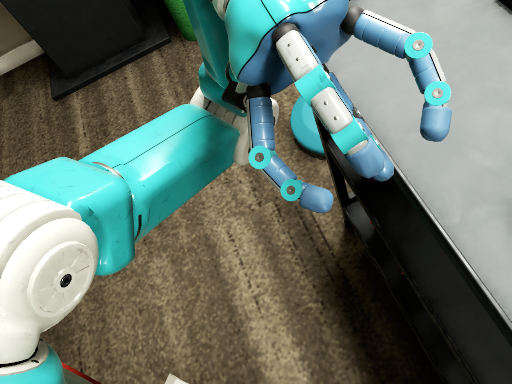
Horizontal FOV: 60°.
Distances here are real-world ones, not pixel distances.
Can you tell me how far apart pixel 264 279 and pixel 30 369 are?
3.335 ft

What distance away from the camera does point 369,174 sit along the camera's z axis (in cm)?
21.8

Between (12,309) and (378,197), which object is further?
(378,197)

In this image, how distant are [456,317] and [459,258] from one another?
313mm

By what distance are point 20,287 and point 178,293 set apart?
3.590ft

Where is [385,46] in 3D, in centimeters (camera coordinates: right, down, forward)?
(7.3, -8.2, 25.2)

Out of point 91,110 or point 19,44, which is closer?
point 91,110

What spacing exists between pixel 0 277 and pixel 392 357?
100.7 centimetres

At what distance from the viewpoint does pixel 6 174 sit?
1.88m

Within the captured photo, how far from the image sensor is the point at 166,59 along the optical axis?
1.95m

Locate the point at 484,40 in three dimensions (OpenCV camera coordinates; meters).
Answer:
(0.300, -0.199, 0.587)

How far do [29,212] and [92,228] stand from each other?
55 millimetres

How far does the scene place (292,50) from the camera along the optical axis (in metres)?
0.22

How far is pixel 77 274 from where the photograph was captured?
32.5cm

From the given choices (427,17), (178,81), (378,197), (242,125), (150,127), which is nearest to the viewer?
(150,127)

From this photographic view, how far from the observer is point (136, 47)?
6.608 feet

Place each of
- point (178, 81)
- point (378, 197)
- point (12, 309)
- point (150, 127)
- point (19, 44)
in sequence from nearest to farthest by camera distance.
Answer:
1. point (12, 309)
2. point (150, 127)
3. point (378, 197)
4. point (178, 81)
5. point (19, 44)

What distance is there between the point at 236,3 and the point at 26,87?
7.365 ft

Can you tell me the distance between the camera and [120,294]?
1.41 meters

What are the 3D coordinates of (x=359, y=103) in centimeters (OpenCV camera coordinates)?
(13.8, -11.8, 59.5)

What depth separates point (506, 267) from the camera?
0.44 metres

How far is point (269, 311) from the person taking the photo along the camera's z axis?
123.9 cm

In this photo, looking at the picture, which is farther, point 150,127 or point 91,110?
point 91,110
